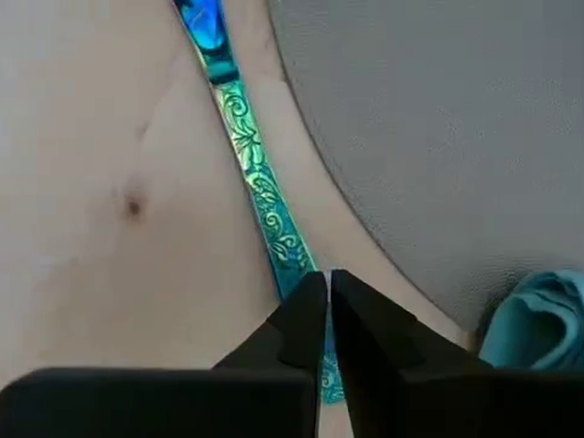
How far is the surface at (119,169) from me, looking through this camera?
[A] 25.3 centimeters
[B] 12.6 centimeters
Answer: [B]
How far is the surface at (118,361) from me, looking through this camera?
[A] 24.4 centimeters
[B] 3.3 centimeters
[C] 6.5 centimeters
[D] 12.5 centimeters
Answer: [D]
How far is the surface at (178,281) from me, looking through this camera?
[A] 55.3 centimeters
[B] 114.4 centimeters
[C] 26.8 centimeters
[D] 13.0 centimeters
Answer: [D]
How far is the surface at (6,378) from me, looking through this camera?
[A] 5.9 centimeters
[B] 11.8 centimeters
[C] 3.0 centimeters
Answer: [B]
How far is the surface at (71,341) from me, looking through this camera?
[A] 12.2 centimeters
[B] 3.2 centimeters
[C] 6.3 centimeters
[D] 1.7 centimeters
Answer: [A]
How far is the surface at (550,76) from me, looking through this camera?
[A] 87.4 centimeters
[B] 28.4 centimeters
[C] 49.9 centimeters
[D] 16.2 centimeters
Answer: [D]
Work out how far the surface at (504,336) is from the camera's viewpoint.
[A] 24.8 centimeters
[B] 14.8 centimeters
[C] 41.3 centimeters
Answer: [B]
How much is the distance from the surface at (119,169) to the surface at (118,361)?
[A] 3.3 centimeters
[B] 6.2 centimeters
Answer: [B]
